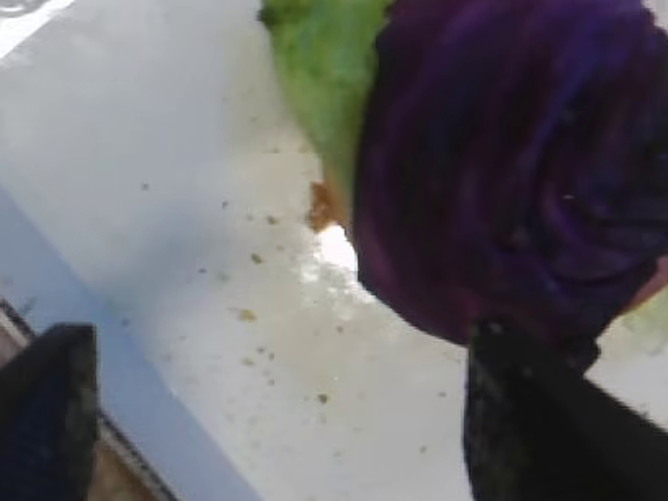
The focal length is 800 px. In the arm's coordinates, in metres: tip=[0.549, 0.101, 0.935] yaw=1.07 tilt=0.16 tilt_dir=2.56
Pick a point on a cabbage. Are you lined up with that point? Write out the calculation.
Cabbage: at (515, 133)
Spot straight below the gripper: (271, 222)
Error right in the image ~ 0.049 m
Error up in the image ~ 0.030 m
Image right, in the arm's axes = (cos(yaw), sin(yaw)) = (cos(1.07), sin(1.07)) = (0.480, 0.877)
Image up, in the arm's axes = (-sin(yaw), cos(yaw)) = (-0.877, 0.480)
Move = error right * image right + error up * image up = 0.049 * (0.480, 0.877) + 0.030 * (-0.877, 0.480) = (-0.003, 0.057) m
Goal = tip + move = (0.549, 0.101) + (-0.003, 0.057) = (0.546, 0.158) m
Length of the move = sqrt((-0.003)**2 + 0.057**2) = 0.057 m
Lined up (within 0.02 m)? 0.057 >= 0.02, so no
